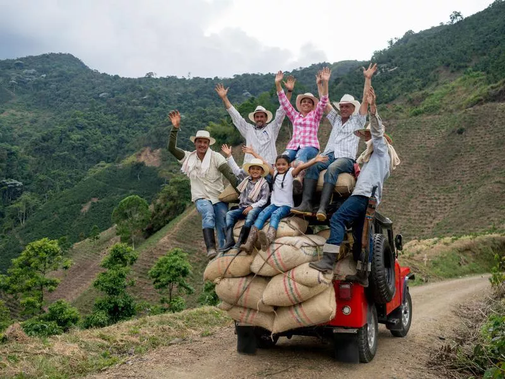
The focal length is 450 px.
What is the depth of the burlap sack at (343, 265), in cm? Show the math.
Edges: (333, 274), (355, 263)
Actual size: about 30.3 cm
Size in the image = sqrt((355 - 333)^2 + (274 - 263)^2) = 25 px
Distance = focal length * actual size / size in the image = 450 * 30.3 / 25 = 545.4 cm
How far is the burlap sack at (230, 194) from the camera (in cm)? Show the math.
Edges: (219, 195), (239, 195)
Actual size: about 29.2 cm
Size in the image = 239 - 219 = 20 px
Distance = focal length * actual size / size in the image = 450 * 29.2 / 20 = 657.0 cm
